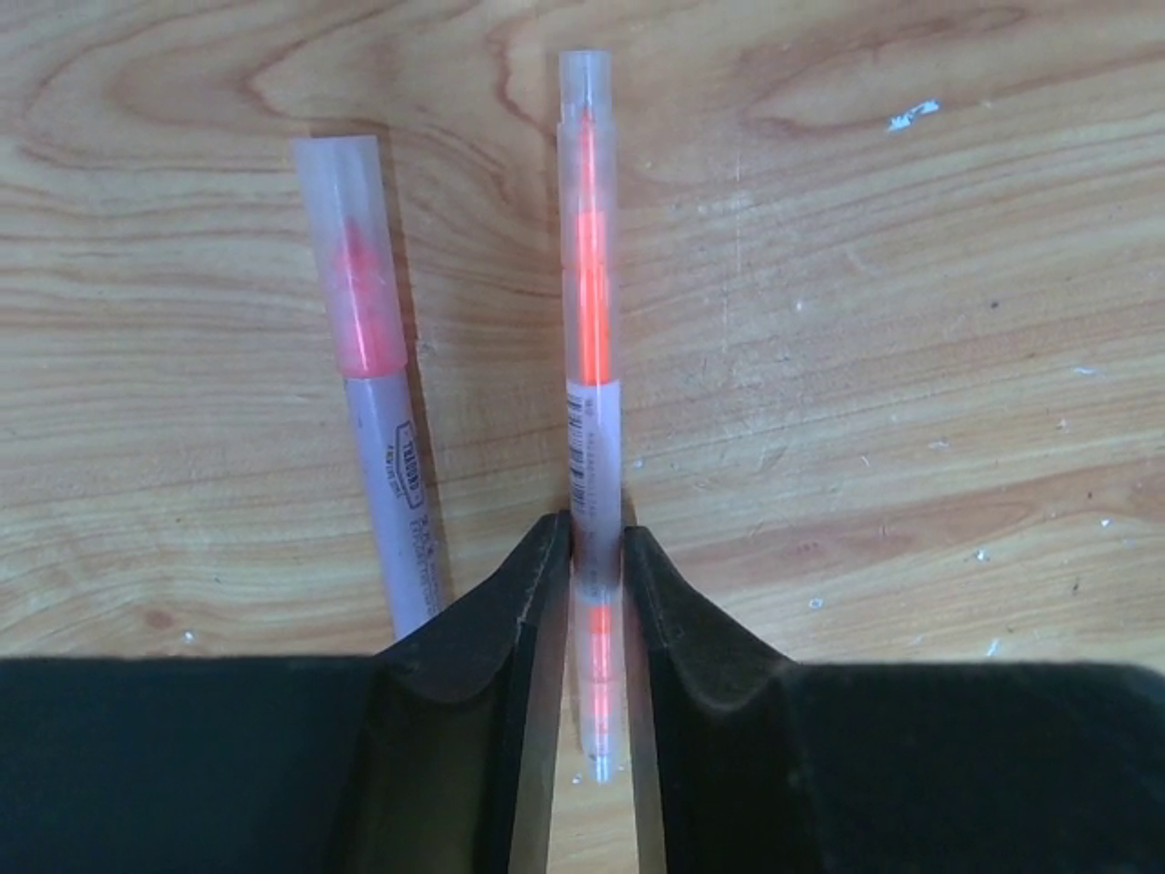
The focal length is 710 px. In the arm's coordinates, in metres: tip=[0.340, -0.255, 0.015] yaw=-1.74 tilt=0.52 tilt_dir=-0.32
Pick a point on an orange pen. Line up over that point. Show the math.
Orange pen: at (585, 71)
Where the gripper would land: (590, 532)
Gap right in the picture ≈ -0.002 m
Gap up in the picture ≈ 0.086 m
Picture right, in the arm's axes = (cos(yaw), sin(yaw)) = (cos(-1.74), sin(-1.74)) = (-0.168, -0.986)
Picture up, in the arm's axes = (-sin(yaw), cos(yaw)) = (0.986, -0.168)
Move = gap right * picture right + gap up * picture up = -0.002 * (-0.168, -0.986) + 0.086 * (0.986, -0.168) = (0.085, -0.012) m
Goal = tip + move = (0.340, -0.255) + (0.085, -0.012) = (0.425, -0.267) m
Length of the move = sqrt(0.085^2 + (-0.012)^2) = 0.086 m
Lined up to begin with (within 0.02 m)? 0.086 >= 0.02, so no
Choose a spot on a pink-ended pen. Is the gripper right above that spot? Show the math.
Pink-ended pen: at (337, 168)
Where the gripper would land: (590, 532)
Gap right in the picture ≈ -0.041 m
Gap up in the picture ≈ 0.070 m
Picture right, in the arm's axes = (cos(yaw), sin(yaw)) = (cos(-1.74), sin(-1.74)) = (-0.168, -0.986)
Picture up, in the arm's axes = (-sin(yaw), cos(yaw)) = (0.986, -0.168)
Move = gap right * picture right + gap up * picture up = -0.041 * (-0.168, -0.986) + 0.070 * (0.986, -0.168) = (0.076, 0.029) m
Goal = tip + move = (0.340, -0.255) + (0.076, 0.029) = (0.416, -0.226) m
Length of the move = sqrt(0.076^2 + 0.029^2) = 0.081 m
Lined up (within 0.02 m)? 0.081 >= 0.02, so no
